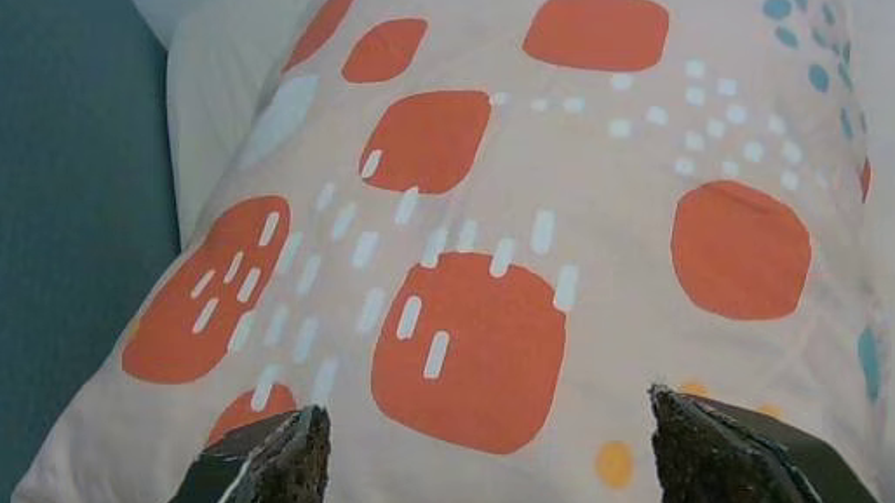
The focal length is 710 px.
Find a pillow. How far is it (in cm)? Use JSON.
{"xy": [544, 181], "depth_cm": 24.8}
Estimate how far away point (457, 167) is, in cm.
26.7
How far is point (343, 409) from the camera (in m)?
0.236
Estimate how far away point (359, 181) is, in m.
0.283
